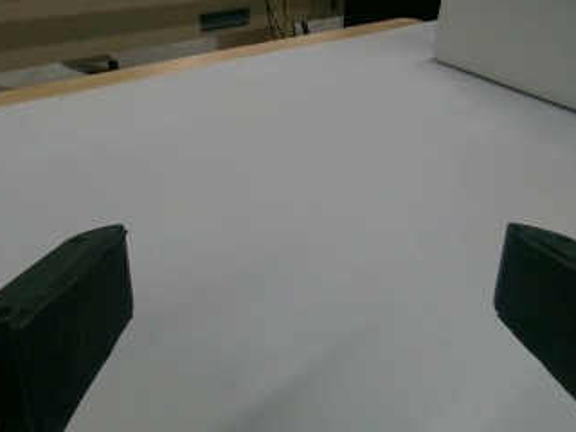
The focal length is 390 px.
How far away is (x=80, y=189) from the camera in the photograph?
24.4cm

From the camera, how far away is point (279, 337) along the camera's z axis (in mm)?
170

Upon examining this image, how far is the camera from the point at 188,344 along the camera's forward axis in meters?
0.165

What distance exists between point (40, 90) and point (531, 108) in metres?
0.496

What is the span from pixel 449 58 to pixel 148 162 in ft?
1.157

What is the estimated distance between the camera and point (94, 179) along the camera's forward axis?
0.254 m

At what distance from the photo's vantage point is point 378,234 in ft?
0.738

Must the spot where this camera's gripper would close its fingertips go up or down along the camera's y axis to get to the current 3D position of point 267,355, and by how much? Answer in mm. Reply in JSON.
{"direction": "down", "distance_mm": 51}

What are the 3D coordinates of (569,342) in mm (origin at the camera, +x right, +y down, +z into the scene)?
(54, 24, 77)

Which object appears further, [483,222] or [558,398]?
[483,222]

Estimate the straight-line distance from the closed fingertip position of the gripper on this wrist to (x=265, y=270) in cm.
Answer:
9.0

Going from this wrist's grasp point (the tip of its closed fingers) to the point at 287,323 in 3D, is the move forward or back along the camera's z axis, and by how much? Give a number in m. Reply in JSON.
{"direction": "forward", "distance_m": 0.063}

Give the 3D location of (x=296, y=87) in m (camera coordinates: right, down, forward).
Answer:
(0.007, -0.127, 0.387)

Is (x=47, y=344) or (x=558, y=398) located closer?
(x=47, y=344)

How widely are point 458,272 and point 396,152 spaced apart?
12.1cm

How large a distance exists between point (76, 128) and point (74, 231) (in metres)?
0.130

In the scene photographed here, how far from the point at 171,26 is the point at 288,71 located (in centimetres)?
119.9

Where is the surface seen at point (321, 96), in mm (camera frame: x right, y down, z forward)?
(31, -113, 371)

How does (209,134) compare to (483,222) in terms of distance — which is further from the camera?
(209,134)

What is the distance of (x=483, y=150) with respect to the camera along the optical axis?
1.001 ft

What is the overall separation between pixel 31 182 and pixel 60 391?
0.230 meters

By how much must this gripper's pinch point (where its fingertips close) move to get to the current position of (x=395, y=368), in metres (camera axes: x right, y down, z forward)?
(0.039, 0.055, 0.048)

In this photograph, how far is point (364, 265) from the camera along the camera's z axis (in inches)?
8.13

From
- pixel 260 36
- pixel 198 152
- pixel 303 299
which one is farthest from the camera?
pixel 260 36

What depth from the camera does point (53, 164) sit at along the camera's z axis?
0.264 meters

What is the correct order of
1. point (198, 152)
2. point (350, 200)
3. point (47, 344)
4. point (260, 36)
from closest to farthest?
point (47, 344), point (350, 200), point (198, 152), point (260, 36)

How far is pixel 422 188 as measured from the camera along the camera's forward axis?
0.263 meters
